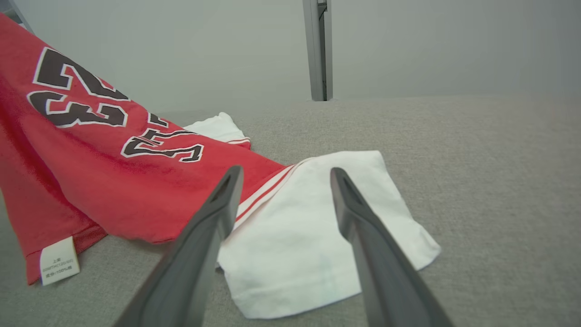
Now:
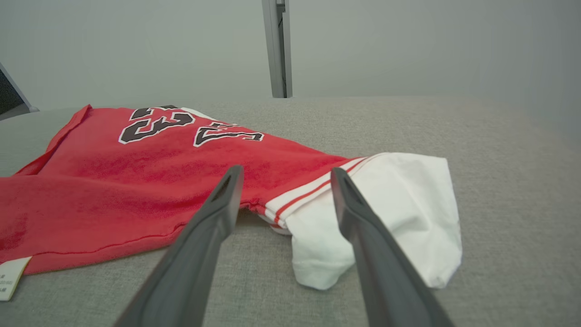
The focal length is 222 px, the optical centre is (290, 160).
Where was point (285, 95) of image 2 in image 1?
[325, 97]
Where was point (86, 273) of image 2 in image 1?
hidden
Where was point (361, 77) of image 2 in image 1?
[408, 75]
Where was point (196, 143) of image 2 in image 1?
moved
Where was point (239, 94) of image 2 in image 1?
[278, 98]
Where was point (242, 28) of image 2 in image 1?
[282, 31]
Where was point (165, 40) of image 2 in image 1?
[207, 47]
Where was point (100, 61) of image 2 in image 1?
[147, 70]
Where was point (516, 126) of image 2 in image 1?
out of view
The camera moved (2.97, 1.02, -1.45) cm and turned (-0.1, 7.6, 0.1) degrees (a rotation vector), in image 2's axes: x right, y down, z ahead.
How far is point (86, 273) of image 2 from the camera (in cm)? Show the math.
Same point in image 1: hidden, so can't triangulate
Depth ≈ 15.0 cm
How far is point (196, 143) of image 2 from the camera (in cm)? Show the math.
Same point in image 1: it moved, so can't triangulate
Depth ≈ 20.6 cm
